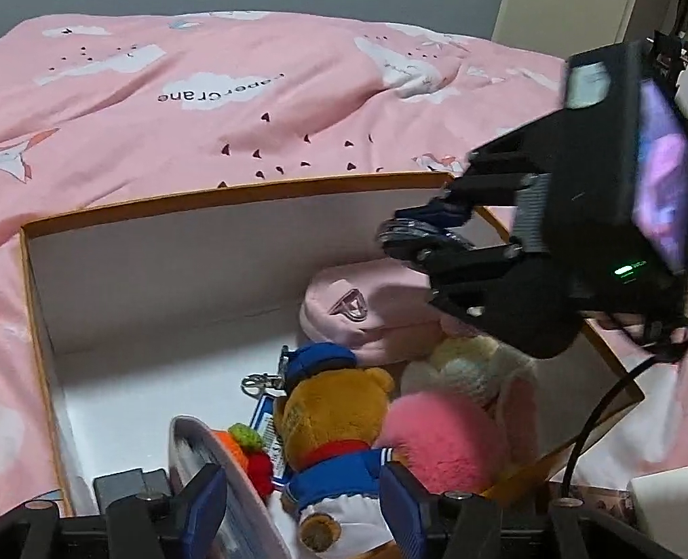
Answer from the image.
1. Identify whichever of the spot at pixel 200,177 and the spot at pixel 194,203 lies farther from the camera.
the spot at pixel 200,177
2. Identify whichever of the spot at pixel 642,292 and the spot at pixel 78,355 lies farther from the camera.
the spot at pixel 78,355
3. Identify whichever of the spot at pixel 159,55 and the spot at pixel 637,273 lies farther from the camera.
the spot at pixel 159,55
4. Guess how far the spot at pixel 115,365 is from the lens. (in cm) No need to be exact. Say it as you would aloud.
thirty-one centimetres
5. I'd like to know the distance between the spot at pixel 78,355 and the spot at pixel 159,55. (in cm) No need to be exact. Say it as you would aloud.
fifty-eight centimetres
